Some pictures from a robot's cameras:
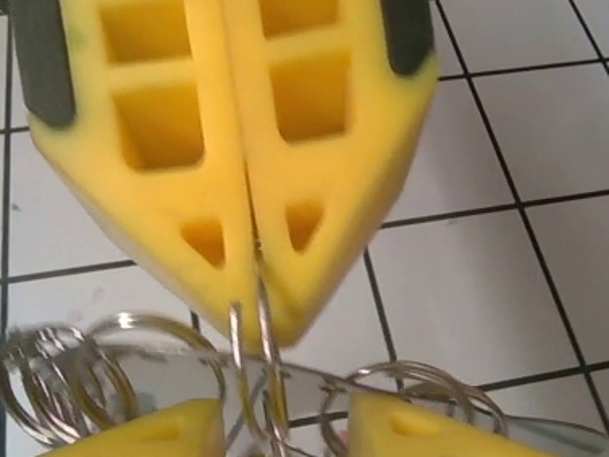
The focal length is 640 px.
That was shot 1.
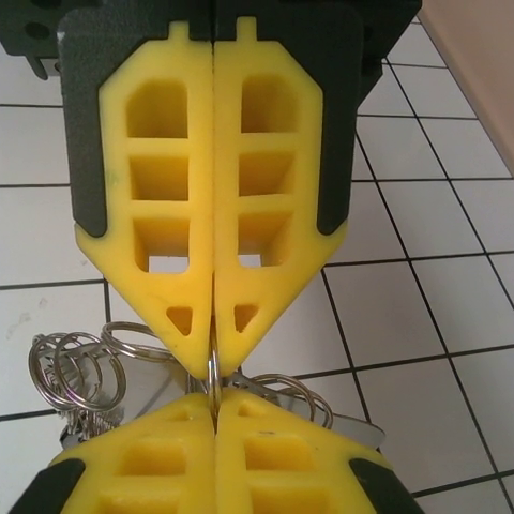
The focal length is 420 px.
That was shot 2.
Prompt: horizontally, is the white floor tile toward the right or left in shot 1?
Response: Right.

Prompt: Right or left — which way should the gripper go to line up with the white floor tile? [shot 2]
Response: Right.

